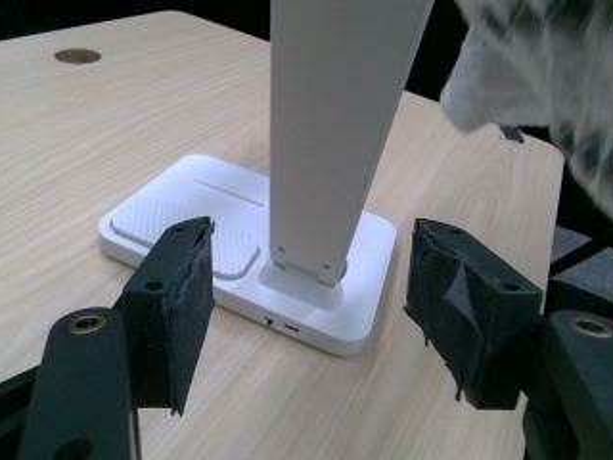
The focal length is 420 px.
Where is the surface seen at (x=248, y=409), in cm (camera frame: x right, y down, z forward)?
(-2.8, 8.4, 19.2)

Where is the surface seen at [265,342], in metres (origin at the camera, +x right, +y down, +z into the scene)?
(-0.022, 0.060, 0.222)

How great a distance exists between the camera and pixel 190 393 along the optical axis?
0.630ft

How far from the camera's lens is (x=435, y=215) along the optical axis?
1.135 feet

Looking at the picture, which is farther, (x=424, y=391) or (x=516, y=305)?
(x=424, y=391)

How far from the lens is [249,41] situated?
0.603 metres

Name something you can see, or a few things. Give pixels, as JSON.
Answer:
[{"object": "cloth", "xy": [600, 87]}]

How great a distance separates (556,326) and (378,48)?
3.00 inches

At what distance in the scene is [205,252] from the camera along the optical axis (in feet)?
0.327

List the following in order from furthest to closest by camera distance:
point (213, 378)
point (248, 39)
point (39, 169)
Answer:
point (248, 39) → point (39, 169) → point (213, 378)

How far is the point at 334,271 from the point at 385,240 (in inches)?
3.66

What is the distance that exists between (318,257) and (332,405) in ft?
0.240

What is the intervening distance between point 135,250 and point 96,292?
31 mm

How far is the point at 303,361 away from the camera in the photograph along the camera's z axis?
21.8 centimetres

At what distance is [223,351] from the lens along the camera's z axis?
0.212m

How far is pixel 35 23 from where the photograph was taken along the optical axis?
1.901 metres

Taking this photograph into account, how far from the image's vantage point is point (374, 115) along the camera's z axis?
0.124 metres

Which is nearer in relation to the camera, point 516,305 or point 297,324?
point 516,305
